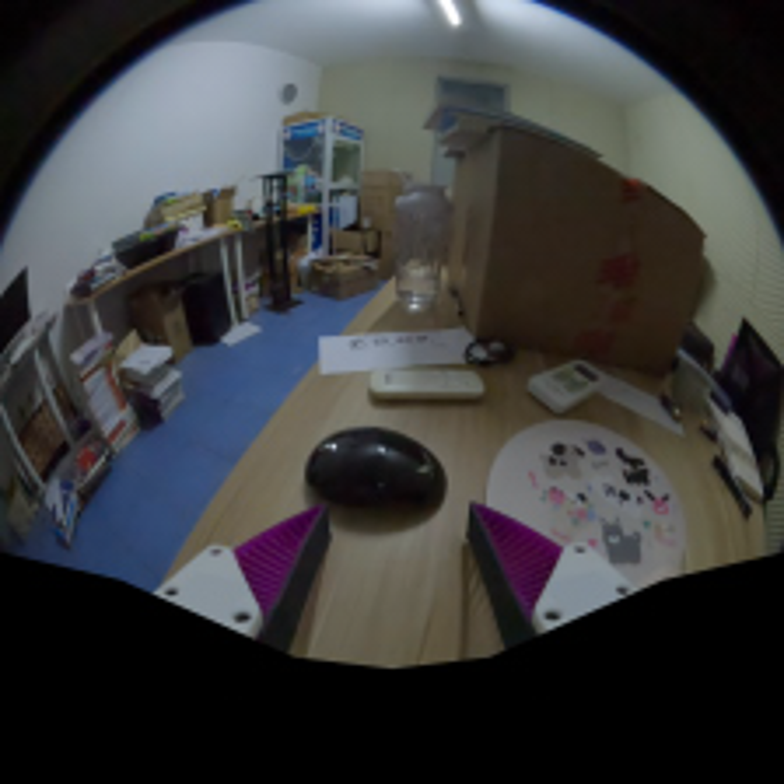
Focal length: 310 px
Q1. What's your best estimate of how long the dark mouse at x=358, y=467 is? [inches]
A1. 4 in.

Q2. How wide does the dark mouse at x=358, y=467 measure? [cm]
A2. 5 cm.

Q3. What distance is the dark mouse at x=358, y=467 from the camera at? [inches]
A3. 8 in.

